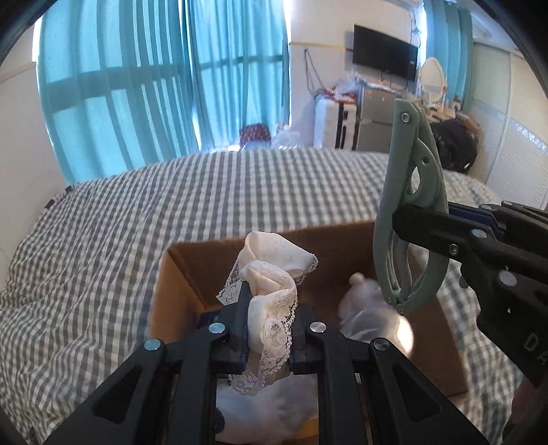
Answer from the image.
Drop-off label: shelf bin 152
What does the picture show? A black robotic gripper holds a white lace-trimmed cloth over an open cardboard box on a striped bed, with blue curtains behind.
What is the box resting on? It is on a bed with a grey-and-white striped cover.
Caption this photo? Gripper holding lacy cloth over a box
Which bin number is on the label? Bin 152
The point at <103, 240> is how far from the camera in meters? Somewhere near 0.30 m.
What's the range from the camera to the open cardboard box at <178, 274> in meters? About 0.18 m from the camera.
Estimate how far from the lens the spot at pixel <319, 75> is. Give it in meters. Roughly 1.47 m.
